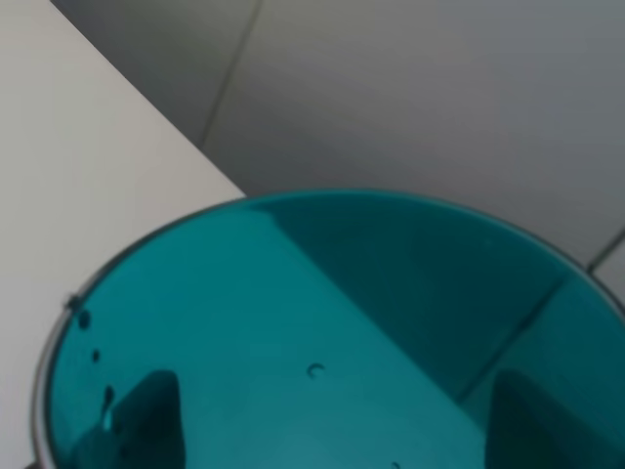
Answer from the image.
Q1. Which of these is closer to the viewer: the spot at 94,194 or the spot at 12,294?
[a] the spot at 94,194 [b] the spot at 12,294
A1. b

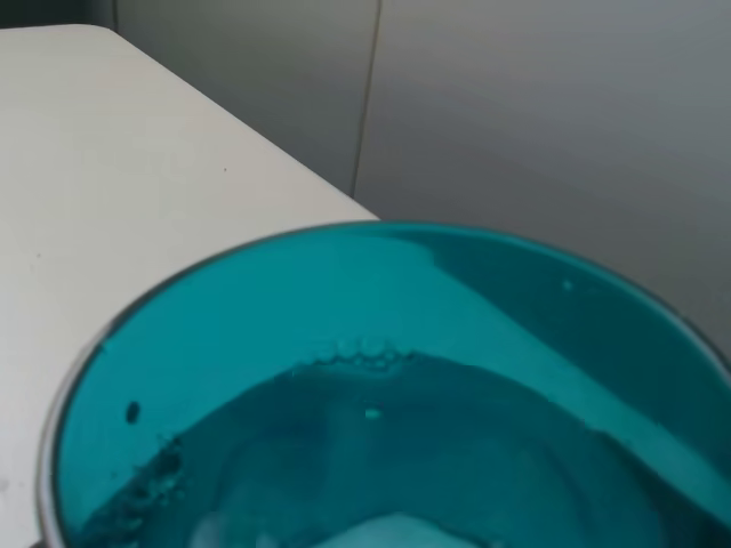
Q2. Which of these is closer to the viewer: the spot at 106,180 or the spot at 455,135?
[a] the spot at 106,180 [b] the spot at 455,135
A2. a

